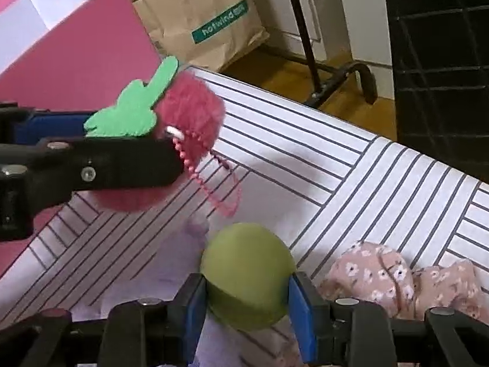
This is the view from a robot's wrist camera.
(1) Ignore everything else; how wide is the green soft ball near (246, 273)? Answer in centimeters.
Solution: 2.9cm
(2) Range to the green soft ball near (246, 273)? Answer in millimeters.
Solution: 140mm
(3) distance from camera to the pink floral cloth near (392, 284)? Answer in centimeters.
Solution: 16.2cm
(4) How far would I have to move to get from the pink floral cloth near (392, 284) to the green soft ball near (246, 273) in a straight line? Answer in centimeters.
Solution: 6.2cm
